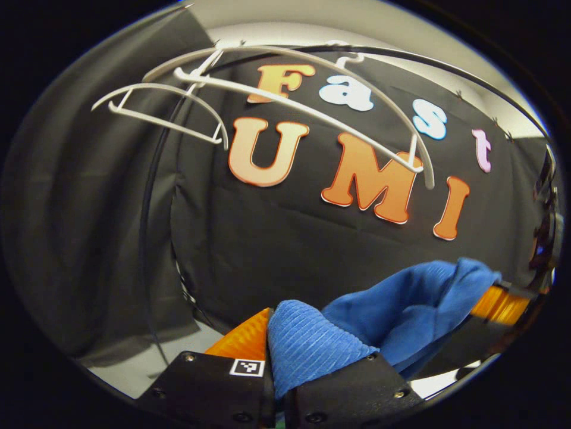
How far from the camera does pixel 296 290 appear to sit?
0.757 m

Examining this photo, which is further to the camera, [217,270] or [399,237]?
[217,270]

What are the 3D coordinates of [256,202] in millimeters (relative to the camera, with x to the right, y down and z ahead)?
(-114, -52, 745)

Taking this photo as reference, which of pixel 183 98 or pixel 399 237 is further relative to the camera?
pixel 399 237

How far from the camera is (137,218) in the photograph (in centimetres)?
62.4

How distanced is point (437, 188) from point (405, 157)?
0.198m

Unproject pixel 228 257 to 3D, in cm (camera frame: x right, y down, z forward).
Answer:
(-25.6, 21.9, 81.2)

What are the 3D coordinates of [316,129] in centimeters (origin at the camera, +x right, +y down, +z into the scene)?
(12.0, -36.4, 64.9)

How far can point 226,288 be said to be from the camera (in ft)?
2.781

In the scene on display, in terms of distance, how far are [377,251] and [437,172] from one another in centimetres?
44.4

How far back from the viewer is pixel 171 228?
0.841 m

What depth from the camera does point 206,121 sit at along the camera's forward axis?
2.342 feet

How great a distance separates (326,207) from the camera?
0.687 metres

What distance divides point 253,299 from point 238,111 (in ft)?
3.198

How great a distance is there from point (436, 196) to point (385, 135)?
34.0 cm

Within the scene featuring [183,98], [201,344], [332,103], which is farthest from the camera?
[201,344]

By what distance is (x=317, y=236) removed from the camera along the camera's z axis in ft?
2.327

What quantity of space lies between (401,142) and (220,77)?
0.883 m

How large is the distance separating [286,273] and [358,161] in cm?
57.2

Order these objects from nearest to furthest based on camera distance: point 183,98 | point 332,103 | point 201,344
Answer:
point 183,98
point 332,103
point 201,344

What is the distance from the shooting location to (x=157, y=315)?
0.709m

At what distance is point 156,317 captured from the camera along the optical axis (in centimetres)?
70.0

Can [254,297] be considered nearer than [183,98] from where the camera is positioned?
No
